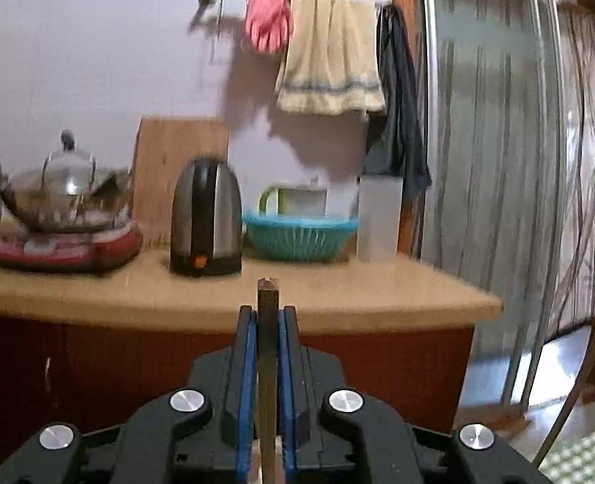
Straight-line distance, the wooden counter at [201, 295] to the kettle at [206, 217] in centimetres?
15.7 cm.
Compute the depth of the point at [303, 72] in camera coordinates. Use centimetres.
108.7 cm.
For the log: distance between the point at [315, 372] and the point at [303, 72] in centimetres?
110.9 cm.
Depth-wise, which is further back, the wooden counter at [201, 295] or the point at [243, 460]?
The wooden counter at [201, 295].
